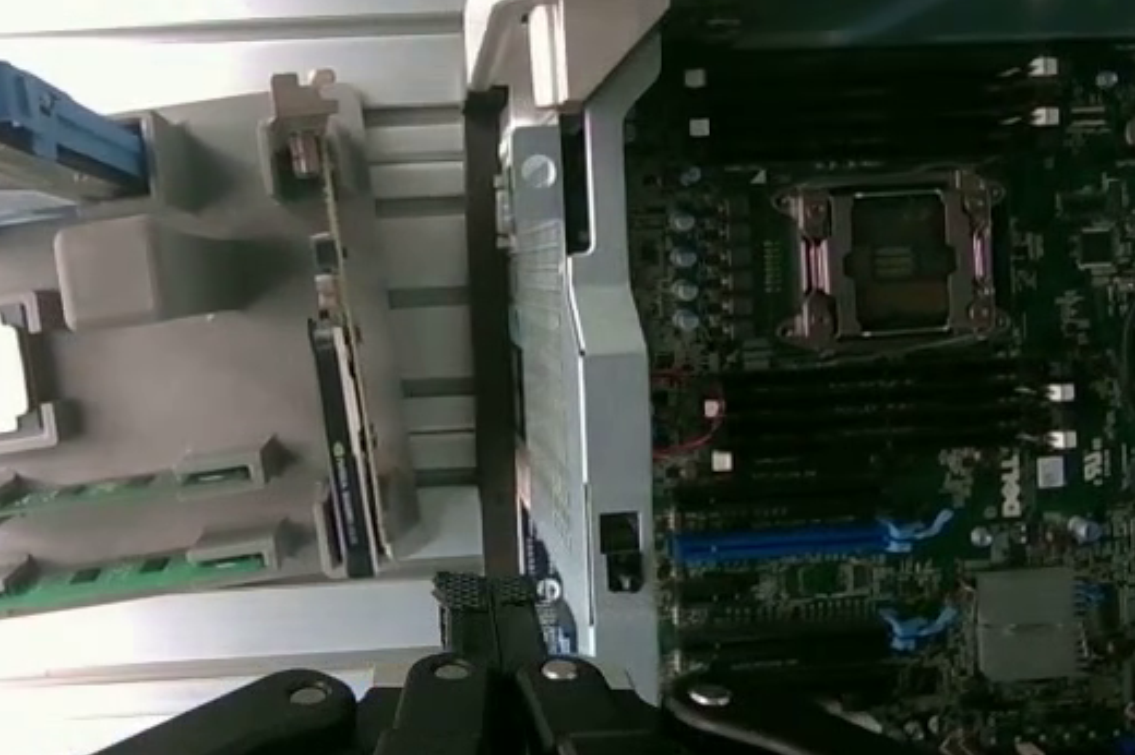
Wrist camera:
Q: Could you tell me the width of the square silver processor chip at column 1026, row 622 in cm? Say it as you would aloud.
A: Four centimetres.
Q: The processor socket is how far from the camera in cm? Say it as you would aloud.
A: Thirty-six centimetres.
